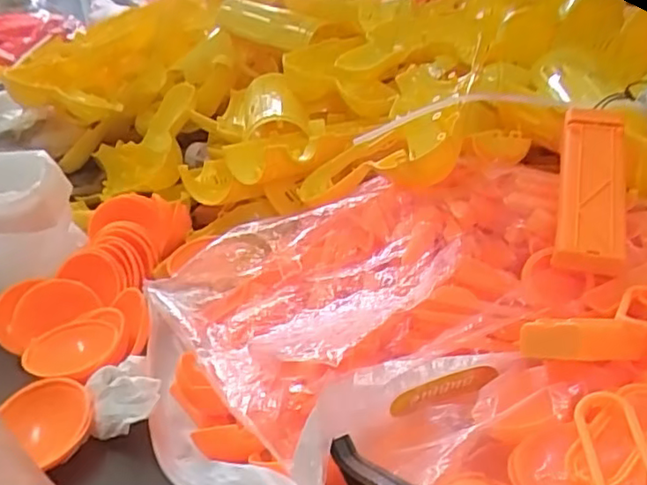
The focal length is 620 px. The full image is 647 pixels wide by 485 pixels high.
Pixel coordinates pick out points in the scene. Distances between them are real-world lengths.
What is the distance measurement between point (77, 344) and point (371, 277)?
0.189m

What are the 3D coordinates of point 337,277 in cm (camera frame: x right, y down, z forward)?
(0.7, 1.9, 34.0)

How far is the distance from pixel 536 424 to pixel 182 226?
319mm

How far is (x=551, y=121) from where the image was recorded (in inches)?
16.41

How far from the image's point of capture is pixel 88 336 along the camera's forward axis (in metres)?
0.392

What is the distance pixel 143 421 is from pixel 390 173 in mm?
196

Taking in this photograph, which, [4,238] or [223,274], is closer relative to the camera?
[223,274]

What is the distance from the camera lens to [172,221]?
0.479m

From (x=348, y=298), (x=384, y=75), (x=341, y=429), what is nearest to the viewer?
(x=341, y=429)

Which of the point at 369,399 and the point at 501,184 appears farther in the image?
the point at 501,184

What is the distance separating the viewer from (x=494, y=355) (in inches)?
11.04

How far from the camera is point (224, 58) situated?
0.655 metres

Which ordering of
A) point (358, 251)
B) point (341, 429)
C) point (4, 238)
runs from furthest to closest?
point (4, 238)
point (358, 251)
point (341, 429)

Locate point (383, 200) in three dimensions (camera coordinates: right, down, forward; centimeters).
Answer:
(3.6, -2.5, 37.4)

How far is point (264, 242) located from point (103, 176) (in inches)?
13.76

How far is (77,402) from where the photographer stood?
34.1 centimetres

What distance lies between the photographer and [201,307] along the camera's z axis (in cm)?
36.0

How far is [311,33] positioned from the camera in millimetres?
583

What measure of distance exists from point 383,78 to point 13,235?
31.4 cm

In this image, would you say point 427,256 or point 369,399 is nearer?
point 369,399

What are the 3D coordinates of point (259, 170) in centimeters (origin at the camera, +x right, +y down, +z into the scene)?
(-4.6, -5.2, 44.5)

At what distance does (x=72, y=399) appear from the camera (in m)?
0.342

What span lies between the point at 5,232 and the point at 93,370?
0.125m
